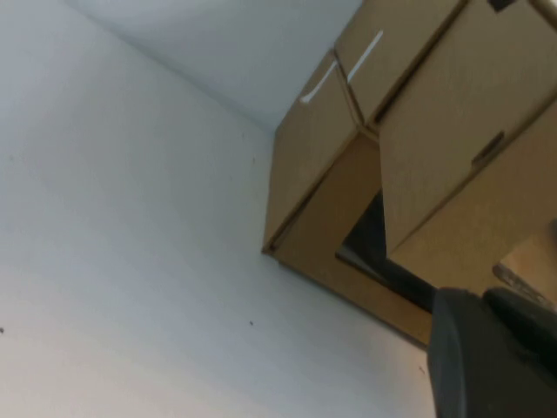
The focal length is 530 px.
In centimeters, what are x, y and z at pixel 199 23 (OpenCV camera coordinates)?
(-7.8, -20.5, 56.4)

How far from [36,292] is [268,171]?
0.315 meters

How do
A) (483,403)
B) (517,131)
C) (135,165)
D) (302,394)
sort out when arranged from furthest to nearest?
(135,165)
(302,394)
(517,131)
(483,403)

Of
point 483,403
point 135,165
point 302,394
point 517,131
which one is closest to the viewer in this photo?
point 483,403

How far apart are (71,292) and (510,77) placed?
242mm

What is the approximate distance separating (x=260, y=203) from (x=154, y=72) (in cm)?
20.3

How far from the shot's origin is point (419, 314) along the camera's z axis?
43.7 cm

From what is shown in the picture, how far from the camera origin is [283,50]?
0.579 m

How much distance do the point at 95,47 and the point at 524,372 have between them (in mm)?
524

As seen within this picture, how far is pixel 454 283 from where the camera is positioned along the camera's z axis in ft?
0.919

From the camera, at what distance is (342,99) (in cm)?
45.0

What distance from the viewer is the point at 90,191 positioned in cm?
34.3

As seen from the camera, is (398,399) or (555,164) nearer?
(555,164)

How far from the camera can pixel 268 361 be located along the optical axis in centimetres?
31.7

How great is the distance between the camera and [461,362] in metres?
0.086

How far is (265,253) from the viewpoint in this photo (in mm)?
413

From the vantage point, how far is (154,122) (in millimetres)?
474

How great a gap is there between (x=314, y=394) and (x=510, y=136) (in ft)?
0.604

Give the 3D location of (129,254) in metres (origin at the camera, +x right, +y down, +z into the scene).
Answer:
(-0.086, 0.023, 0.318)

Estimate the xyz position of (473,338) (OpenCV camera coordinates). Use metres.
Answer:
(0.035, 0.021, 0.092)

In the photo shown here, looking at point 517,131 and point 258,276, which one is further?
point 258,276

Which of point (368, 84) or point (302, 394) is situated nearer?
point (302, 394)

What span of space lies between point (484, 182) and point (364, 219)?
0.157 m
